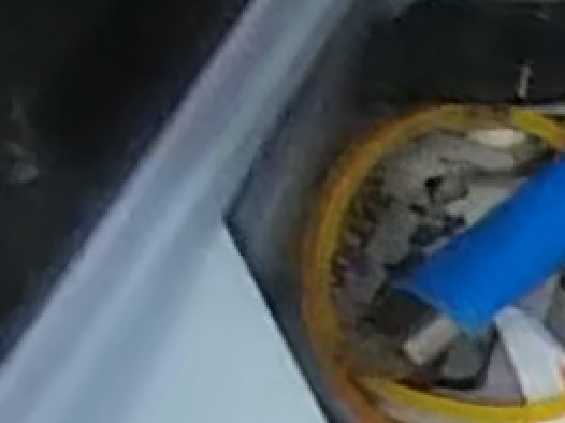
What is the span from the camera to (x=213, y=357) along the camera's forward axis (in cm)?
16.1

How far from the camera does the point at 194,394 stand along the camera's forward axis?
0.519 ft

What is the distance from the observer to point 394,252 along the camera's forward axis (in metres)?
0.190

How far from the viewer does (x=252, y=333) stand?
6.40 inches

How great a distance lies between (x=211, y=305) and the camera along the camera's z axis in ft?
0.536
